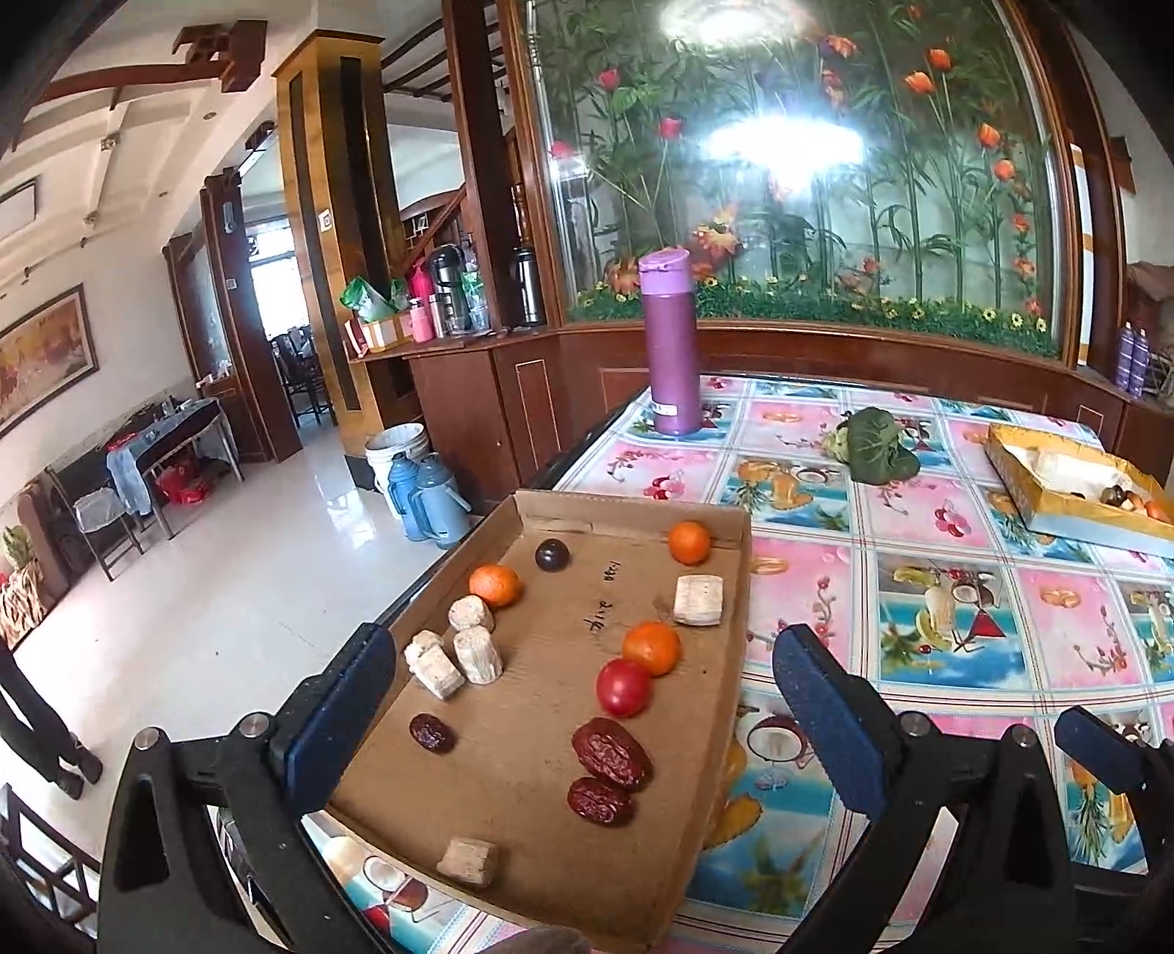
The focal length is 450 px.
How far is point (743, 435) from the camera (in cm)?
51.8
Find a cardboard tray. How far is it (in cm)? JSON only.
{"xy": [514, 734], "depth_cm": 22.4}
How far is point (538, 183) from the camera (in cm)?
123.8
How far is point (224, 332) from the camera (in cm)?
254.5
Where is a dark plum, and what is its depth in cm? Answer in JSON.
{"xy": [552, 555], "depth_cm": 34.0}
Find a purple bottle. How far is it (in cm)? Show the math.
Pixel: (670, 346)
Edges: (646, 344), (697, 339)
Apparent span = sqrt((697 - 646)**2 + (344 - 339)**2) = 51 px
Actual span ~ 6.0 cm
Distance from the camera = focal length * actual span / apparent span = 450 * 6.0 / 51 = 52.9 cm
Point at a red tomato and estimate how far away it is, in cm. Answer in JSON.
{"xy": [624, 687], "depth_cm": 21.9}
